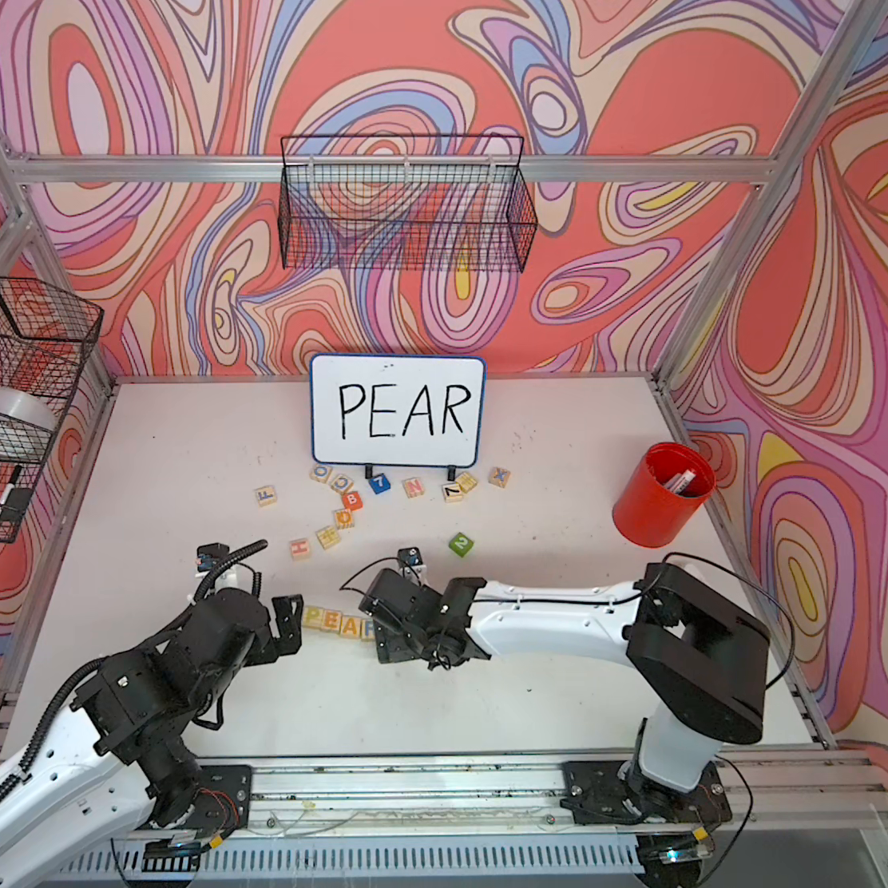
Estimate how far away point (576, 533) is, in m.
1.00
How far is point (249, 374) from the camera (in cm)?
125.9
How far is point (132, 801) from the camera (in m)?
0.61
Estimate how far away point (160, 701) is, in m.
0.52
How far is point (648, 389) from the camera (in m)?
1.22
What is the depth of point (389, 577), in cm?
69.5
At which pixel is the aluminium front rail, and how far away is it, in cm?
(418, 800), 76.6 cm
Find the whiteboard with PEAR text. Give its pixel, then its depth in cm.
(368, 410), 102.4 cm
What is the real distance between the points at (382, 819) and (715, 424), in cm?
89.5
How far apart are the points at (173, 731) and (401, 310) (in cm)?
83.9
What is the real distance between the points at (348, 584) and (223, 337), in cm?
64.2
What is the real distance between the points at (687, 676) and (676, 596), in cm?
6.2
